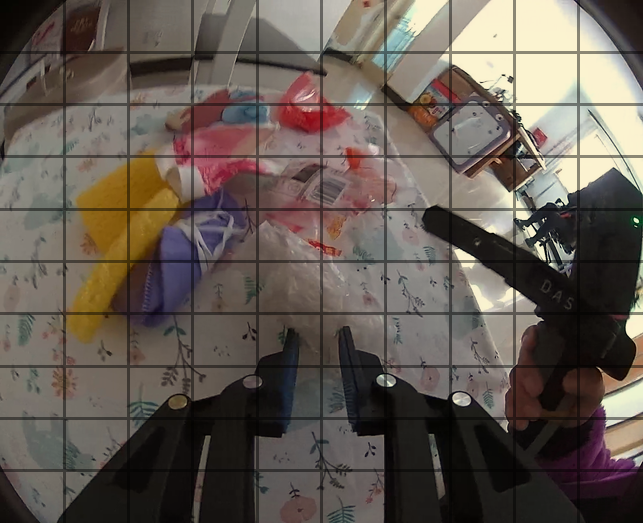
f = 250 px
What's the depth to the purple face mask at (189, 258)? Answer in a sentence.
The distance from the camera to the purple face mask at (189, 258) is 116 mm.
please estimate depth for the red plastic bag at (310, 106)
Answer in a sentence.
From where the picture was taken, the red plastic bag at (310, 106) is about 244 mm away.
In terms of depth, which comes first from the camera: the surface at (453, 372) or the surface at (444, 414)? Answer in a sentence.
Between the surface at (453, 372) and the surface at (444, 414), the one more in the foreground is the surface at (444, 414).
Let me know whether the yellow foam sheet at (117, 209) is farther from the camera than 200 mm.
no
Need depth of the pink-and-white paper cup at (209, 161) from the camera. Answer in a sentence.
The pink-and-white paper cup at (209, 161) sits 128 mm from the camera.
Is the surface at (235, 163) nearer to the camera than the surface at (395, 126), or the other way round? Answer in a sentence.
In the comparison between the surface at (395, 126) and the surface at (235, 163), the closer to the camera is the surface at (235, 163).
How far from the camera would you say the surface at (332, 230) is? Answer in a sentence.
The range from the camera to the surface at (332, 230) is 189 mm.
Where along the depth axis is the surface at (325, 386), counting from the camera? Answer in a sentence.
The estimated depth of the surface at (325, 386) from the camera is 139 mm.
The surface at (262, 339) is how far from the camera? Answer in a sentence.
The camera is separated from the surface at (262, 339) by 137 mm.
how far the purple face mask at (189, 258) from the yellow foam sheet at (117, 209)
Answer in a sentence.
A string stretched from the purple face mask at (189, 258) to the yellow foam sheet at (117, 209) would measure 63 mm.
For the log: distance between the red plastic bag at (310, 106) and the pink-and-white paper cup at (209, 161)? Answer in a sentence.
The vector from the red plastic bag at (310, 106) to the pink-and-white paper cup at (209, 161) has a length of 181 mm.
